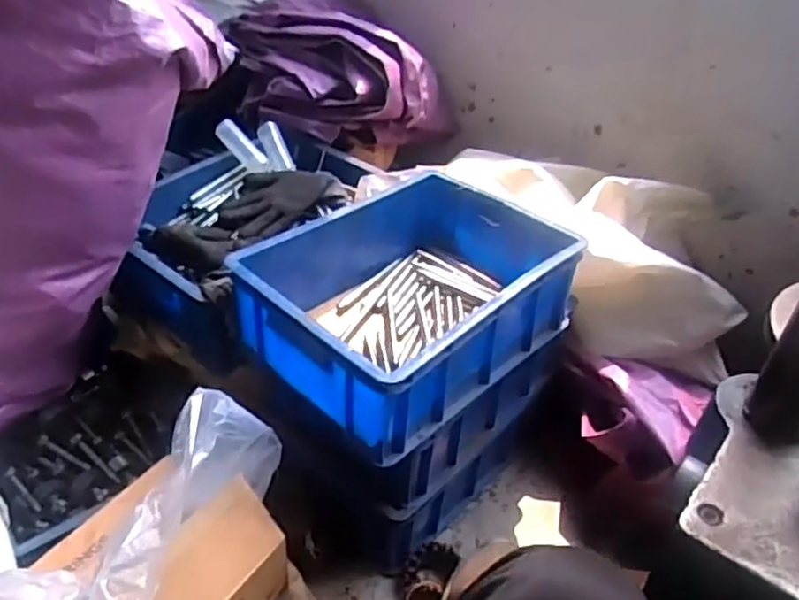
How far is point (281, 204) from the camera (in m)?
1.09
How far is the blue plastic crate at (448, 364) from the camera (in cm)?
93.2
